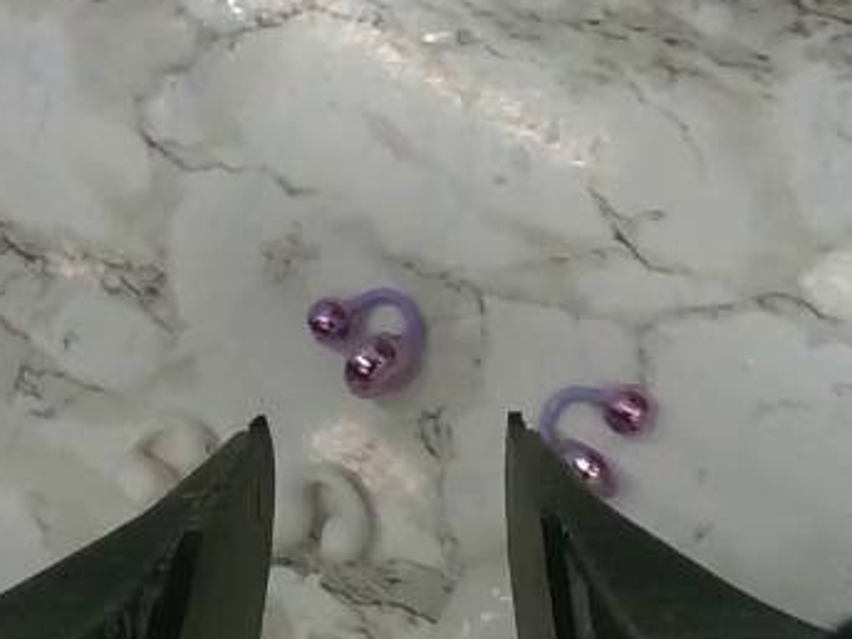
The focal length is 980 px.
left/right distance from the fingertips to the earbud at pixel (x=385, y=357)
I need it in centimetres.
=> 0.4 cm left
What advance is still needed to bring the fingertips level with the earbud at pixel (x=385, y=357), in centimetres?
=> 7.0 cm
